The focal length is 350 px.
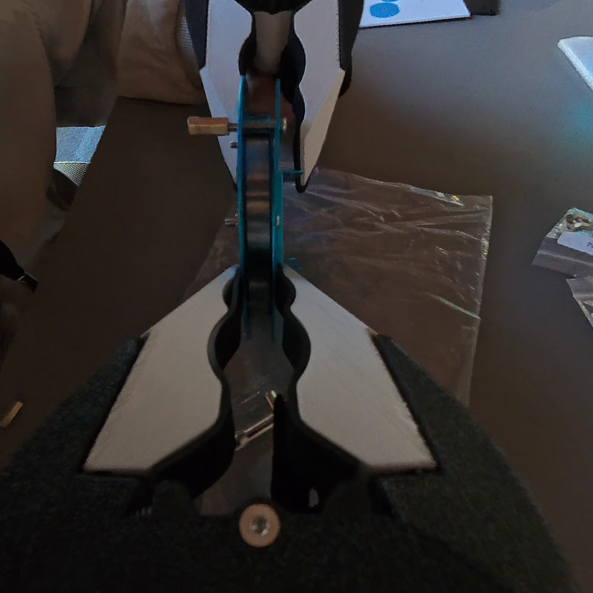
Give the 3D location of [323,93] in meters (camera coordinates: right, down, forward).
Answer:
(0.012, -0.104, 0.182)

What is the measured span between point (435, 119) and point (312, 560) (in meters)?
0.34

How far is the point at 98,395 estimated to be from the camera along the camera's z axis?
7.2 centimetres

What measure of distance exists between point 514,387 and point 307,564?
18.5 cm

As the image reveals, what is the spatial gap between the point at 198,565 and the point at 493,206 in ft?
0.92

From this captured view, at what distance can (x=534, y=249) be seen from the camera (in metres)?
0.24

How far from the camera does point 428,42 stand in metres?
0.37

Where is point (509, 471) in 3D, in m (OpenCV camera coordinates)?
(0.038, 0.032, 0.066)

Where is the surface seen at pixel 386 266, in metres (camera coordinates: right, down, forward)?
(0.057, -0.019, 0.235)

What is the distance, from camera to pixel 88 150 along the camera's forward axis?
1.579 ft

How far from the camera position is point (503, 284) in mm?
227

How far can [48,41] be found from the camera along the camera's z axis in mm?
292

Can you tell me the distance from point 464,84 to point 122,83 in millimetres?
322

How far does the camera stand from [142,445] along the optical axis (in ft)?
0.21

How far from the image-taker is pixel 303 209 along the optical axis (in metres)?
0.26

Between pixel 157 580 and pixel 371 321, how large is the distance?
18.3cm

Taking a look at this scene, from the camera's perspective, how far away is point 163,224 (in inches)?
10.11
